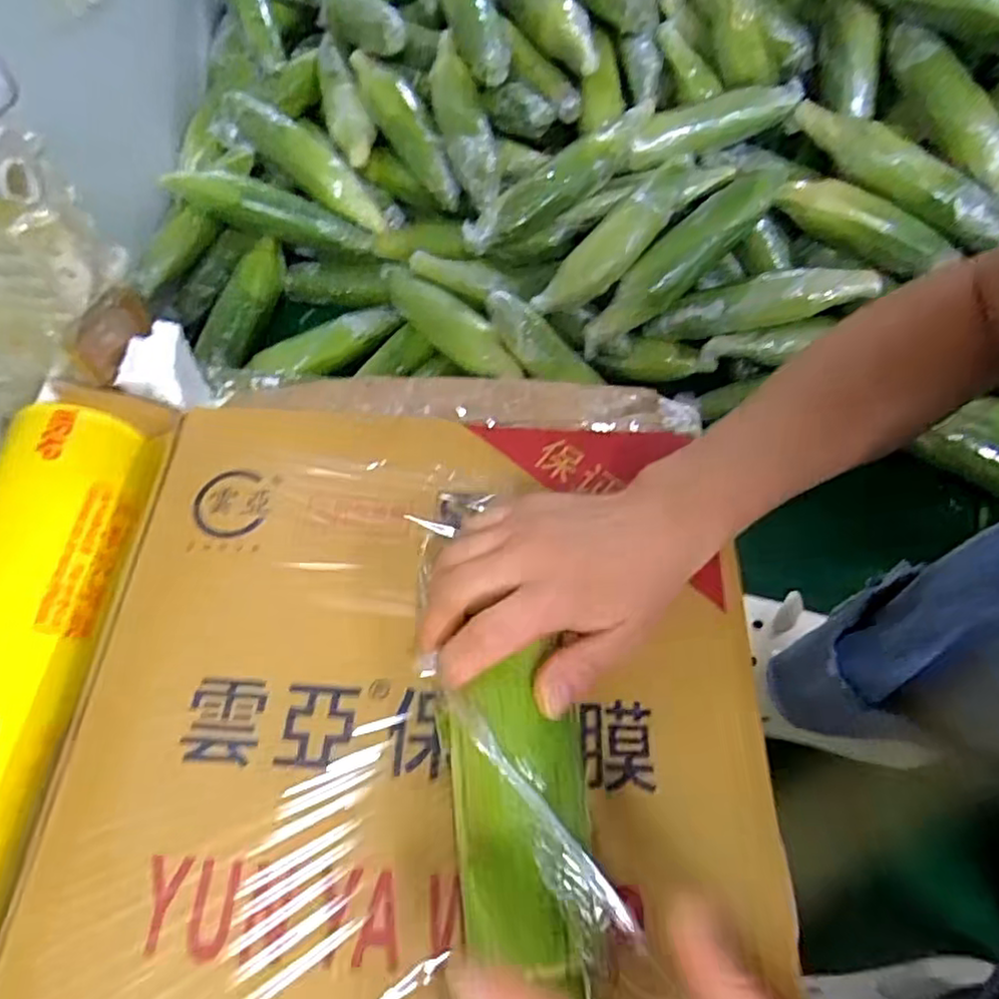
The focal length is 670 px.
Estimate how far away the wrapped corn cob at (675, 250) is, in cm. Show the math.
Endpoints: (585, 351), (782, 167)
Actual size ≈ 28.9 cm
Apparent size = √((782 - 585)² + (351 - 167)²) = 270 px
Depth = focal length · actual size / apparent size = 670 · 28.9 / 270 = 71.7 cm
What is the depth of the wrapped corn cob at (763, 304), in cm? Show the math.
Endpoints: (645, 326), (882, 280)
Actual size ≈ 25.5 cm
Apparent size = √((882 - 645)² + (326 - 280)²) = 241 px
Depth = focal length · actual size / apparent size = 670 · 25.5 / 241 = 70.9 cm
